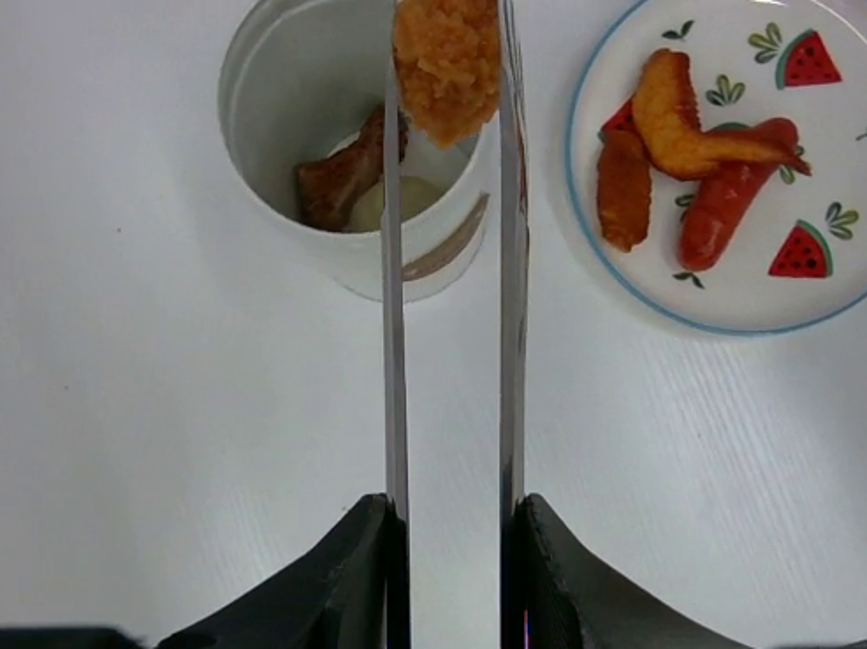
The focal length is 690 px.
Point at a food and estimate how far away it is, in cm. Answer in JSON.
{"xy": [445, 39], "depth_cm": 13.9}
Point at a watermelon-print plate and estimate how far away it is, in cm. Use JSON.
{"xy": [832, 65], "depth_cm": 38.4}
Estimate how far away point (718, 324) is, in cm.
39.0
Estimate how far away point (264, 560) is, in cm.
41.3
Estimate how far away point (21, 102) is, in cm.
41.1
